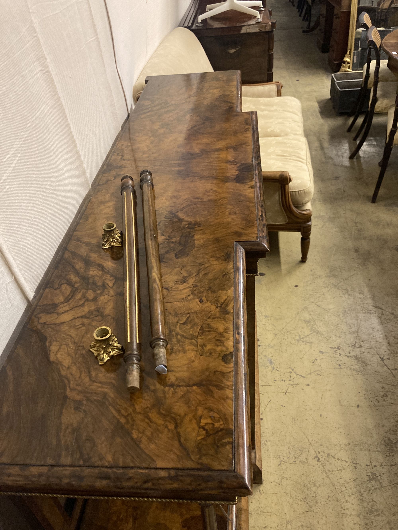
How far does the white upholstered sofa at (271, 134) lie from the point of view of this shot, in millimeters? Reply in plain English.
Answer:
The white upholstered sofa at (271, 134) appears at a camera distance of 2379 mm.
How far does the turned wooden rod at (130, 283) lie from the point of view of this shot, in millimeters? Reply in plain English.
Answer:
The turned wooden rod at (130, 283) appears at a camera distance of 1225 mm.
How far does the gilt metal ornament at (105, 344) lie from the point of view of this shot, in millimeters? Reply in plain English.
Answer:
The gilt metal ornament at (105, 344) appears at a camera distance of 1173 mm.
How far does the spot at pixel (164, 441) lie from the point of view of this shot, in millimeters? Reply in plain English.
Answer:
The spot at pixel (164, 441) appears at a camera distance of 1069 mm.
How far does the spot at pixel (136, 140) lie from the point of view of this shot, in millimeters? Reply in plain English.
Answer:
The spot at pixel (136, 140) appears at a camera distance of 1632 mm.
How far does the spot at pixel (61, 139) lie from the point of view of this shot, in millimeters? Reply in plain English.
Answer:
The spot at pixel (61, 139) appears at a camera distance of 1460 mm.
